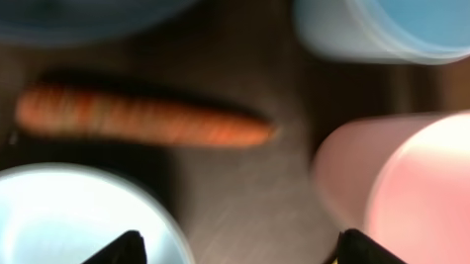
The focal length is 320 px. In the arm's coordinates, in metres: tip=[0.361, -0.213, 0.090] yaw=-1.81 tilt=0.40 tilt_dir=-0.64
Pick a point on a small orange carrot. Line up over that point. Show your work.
Small orange carrot: at (61, 112)
Where the gripper would land: (211, 176)
Gap right in the image: about -0.072 m
Gap up in the image: about 0.038 m
Image right, in the arm's axes = (cos(yaw), sin(yaw)) = (cos(-1.81), sin(-1.81)) = (-0.237, -0.972)
Image up, in the arm's axes = (-sin(yaw), cos(yaw)) = (0.972, -0.237)
Move = gap right * image right + gap up * image up = -0.072 * (-0.237, -0.972) + 0.038 * (0.972, -0.237) = (0.054, 0.061) m
Goal = tip + move = (0.361, -0.213) + (0.054, 0.061) = (0.415, -0.152) m
Length of the move = sqrt(0.054^2 + 0.061^2) = 0.081 m
Already lined up (within 0.02 m)? 0.081 >= 0.02, so no
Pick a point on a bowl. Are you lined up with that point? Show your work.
Bowl: at (15, 231)
Where the gripper would land: (211, 176)
Gap right in the image: about -0.105 m
Gap up in the image: about -0.027 m
Image right, in the arm's axes = (cos(yaw), sin(yaw)) = (cos(-1.81), sin(-1.81)) = (-0.237, -0.972)
Image up, in the arm's axes = (-sin(yaw), cos(yaw)) = (0.972, -0.237)
Move = gap right * image right + gap up * image up = -0.105 * (-0.237, -0.972) + (-0.027) * (0.972, -0.237) = (-0.001, 0.108) m
Goal = tip + move = (0.361, -0.213) + (-0.001, 0.108) = (0.360, -0.105) m
Length of the move = sqrt((-0.001)^2 + 0.108^2) = 0.108 m
Lined up (within 0.02 m)? 0.108 >= 0.02, so no
